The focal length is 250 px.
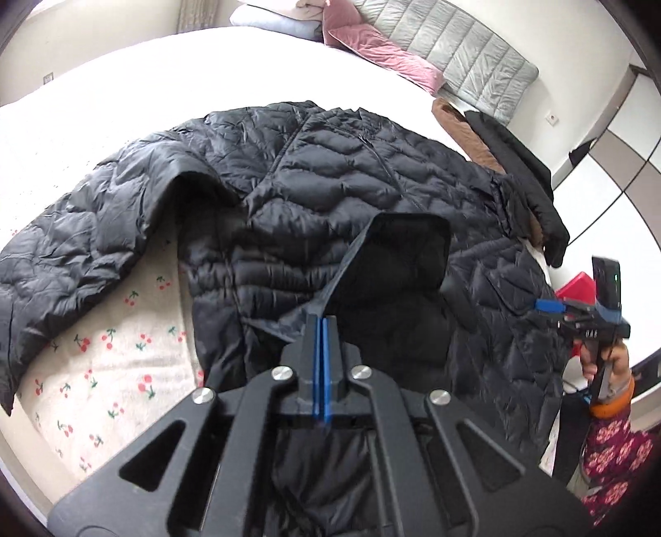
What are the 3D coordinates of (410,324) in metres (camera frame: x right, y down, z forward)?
(0.078, 0.054, 0.208)

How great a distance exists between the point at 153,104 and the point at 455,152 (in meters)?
0.678

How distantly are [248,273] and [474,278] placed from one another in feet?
0.935

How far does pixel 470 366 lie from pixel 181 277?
0.275m

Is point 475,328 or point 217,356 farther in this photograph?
point 475,328

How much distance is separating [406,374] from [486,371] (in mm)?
117

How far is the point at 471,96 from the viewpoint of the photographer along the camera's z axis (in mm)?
1154

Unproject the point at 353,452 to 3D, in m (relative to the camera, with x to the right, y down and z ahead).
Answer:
(0.021, 0.121, 0.127)

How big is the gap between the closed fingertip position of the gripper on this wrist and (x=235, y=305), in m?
0.068

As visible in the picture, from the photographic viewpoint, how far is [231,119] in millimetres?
291

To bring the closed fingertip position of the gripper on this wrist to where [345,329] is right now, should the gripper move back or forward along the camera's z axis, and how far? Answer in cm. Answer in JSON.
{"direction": "forward", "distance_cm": 5.8}

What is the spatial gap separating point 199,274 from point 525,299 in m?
0.424

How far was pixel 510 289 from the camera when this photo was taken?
0.295m

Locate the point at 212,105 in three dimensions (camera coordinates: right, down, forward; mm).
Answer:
(-208, -300, 385)

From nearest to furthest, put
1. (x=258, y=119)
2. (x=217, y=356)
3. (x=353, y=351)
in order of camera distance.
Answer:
(x=353, y=351), (x=217, y=356), (x=258, y=119)

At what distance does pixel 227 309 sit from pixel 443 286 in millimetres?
214

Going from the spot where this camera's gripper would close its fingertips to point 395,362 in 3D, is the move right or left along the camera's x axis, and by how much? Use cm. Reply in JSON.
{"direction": "right", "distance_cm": 6.2}

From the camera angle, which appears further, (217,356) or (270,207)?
(270,207)

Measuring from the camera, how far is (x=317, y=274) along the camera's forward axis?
19.5 centimetres

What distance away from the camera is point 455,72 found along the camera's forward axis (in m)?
1.103

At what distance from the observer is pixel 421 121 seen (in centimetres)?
67.2

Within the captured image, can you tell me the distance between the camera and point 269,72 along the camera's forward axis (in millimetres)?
544

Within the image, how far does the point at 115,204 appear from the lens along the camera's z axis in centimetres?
15.2

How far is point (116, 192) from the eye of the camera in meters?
0.156

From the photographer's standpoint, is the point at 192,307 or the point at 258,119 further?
the point at 258,119

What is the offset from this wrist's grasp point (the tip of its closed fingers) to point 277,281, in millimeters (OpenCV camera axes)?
(-31, -21, 49)

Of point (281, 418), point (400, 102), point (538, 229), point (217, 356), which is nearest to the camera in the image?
point (281, 418)
